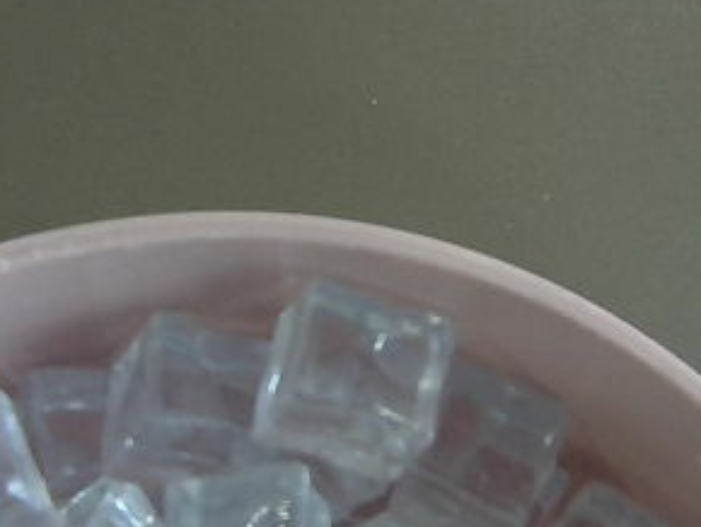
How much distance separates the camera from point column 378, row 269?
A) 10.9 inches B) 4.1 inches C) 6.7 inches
C
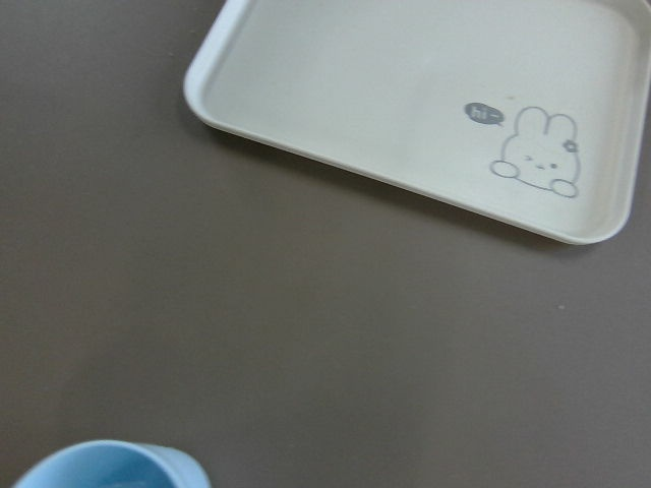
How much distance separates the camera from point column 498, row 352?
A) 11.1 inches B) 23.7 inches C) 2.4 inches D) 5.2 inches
A
